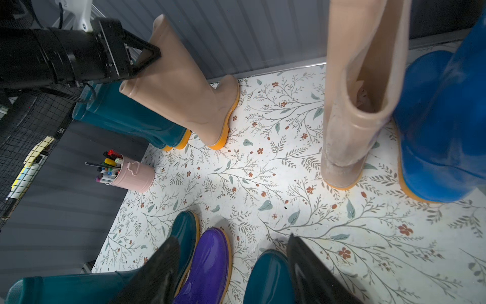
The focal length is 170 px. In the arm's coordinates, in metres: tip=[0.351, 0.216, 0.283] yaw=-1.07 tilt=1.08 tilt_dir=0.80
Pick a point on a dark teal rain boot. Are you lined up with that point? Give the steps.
Dark teal rain boot: pixel (112, 105)
Spot straight below the gripper: (311, 255)
Gap right in the image ≈ -0.345 m
Gap up in the image ≈ 0.281 m
Image right, in the arm's axes = (cos(yaw), sin(yaw)) = (cos(-1.07), sin(-1.07)) = (0.480, -0.877)
Image up, in the arm's axes = (-sin(yaw), cos(yaw)) = (0.877, 0.480)
Move = gap right × image right + gap up × image up = -0.345 × (0.480, -0.877) + 0.281 × (0.877, 0.480) = (0.081, 0.437) m
Goal = tip + move = (0.351, 0.216) + (0.081, 0.437) = (0.432, 0.653) m
Distance to move = √(0.081² + 0.437²) = 0.444 m
Lined up (within 0.02 m)? 0.444 ≥ 0.02, so no
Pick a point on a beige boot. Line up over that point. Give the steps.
Beige boot: pixel (171, 88)
Spot straight below the gripper: (311, 255)
Gap right in the image ≈ -0.168 m
Gap up in the image ≈ 0.256 m
Image right, in the arm's axes = (cos(yaw), sin(yaw)) = (cos(-1.07), sin(-1.07)) = (0.480, -0.877)
Image up, in the arm's axes = (-sin(yaw), cos(yaw)) = (0.877, 0.480)
Move = gap right × image right + gap up × image up = -0.168 × (0.480, -0.877) + 0.256 × (0.877, 0.480) = (0.144, 0.270) m
Goal = tip + move = (0.351, 0.216) + (0.144, 0.270) = (0.495, 0.486) m
Distance to move = √(0.144² + 0.270²) = 0.306 m
Lined up already (within 0.02 m)? 0.306 ≥ 0.02, so no
